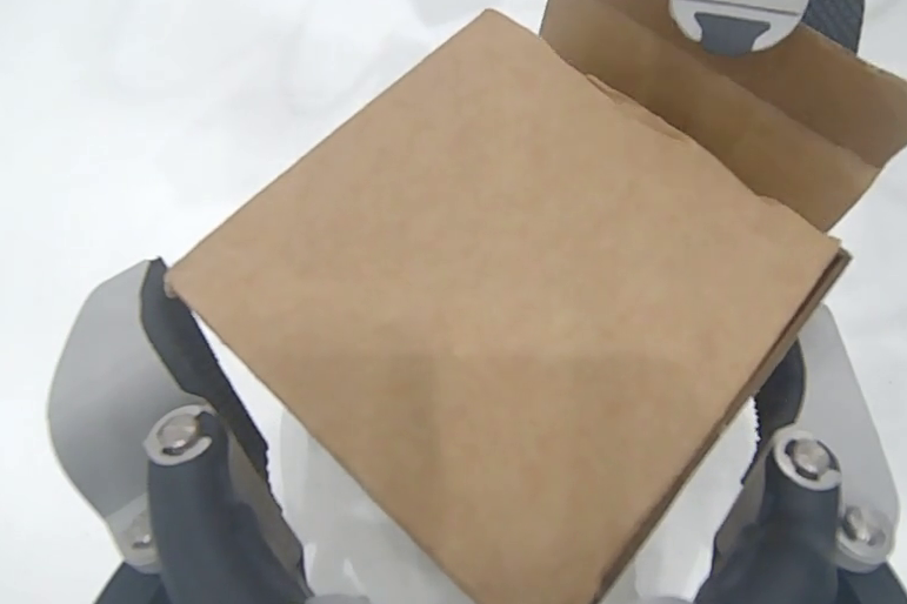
Query: What's the actual width across the small brown carton at column 518, row 307?
[A] 9.9 centimeters [B] 43.0 centimeters [C] 4.7 centimeters [D] 20.6 centimeters
Result: [A] 9.9 centimeters
Query: How far from the camera would you say the small brown carton at column 518, row 307 is?
[A] 2.3 centimeters [B] 4.5 centimeters [C] 8.8 centimeters [D] 17.3 centimeters
Result: [C] 8.8 centimeters
